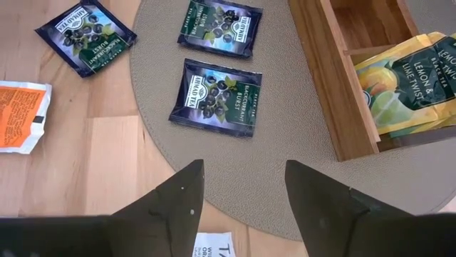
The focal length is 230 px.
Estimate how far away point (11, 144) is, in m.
0.188
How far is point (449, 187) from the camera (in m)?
0.215
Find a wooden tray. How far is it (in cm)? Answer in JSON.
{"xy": [349, 28], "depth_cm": 24.5}
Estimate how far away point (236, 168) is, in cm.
20.4
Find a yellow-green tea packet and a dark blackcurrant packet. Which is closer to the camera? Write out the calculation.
Yellow-green tea packet: at (406, 86), depth: about 17.4 cm
Dark blackcurrant packet: at (86, 35), depth: about 22.2 cm
Depths: 17.4 < 22.2
Answer: yellow-green tea packet
